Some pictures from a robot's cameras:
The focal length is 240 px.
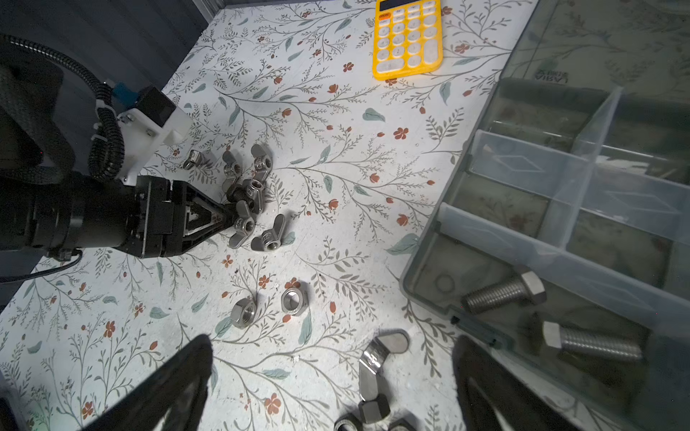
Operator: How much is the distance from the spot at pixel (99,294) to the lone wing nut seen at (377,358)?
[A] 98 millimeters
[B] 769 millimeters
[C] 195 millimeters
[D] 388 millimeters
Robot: [D]
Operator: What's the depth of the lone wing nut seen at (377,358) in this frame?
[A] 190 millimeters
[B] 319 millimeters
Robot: [A]
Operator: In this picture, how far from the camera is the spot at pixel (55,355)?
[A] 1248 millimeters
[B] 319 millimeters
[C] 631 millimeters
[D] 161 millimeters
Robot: [B]
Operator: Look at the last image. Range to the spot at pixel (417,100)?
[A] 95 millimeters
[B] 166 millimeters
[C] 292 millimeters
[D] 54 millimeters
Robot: [C]
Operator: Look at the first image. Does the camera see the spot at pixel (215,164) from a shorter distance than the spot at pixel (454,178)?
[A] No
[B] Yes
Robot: [A]
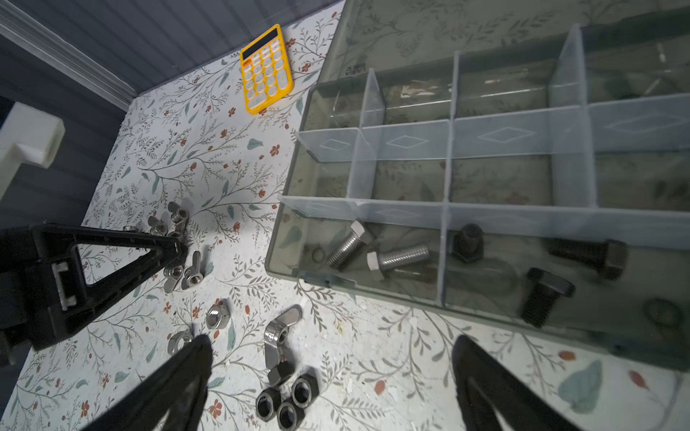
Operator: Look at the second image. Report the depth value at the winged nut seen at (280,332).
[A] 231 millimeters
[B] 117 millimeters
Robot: [A]
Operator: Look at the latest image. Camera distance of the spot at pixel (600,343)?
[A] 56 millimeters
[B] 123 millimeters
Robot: [B]
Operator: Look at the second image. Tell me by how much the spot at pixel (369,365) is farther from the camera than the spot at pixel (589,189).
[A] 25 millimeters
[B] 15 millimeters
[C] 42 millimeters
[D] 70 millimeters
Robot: [D]
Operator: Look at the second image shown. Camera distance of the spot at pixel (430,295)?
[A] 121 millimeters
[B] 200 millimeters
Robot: [B]
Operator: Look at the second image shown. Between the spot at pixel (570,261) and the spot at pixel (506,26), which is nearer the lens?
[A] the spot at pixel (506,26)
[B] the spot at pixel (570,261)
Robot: [B]
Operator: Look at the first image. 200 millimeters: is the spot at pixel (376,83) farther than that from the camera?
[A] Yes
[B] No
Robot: [A]
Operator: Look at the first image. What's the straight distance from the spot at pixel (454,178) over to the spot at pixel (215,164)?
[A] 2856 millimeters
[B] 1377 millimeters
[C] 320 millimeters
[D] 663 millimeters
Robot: [C]
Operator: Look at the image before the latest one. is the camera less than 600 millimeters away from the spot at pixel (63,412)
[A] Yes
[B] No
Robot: [A]
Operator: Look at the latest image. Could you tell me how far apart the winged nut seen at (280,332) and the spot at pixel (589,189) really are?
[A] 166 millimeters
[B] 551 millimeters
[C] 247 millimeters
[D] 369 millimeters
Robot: [C]
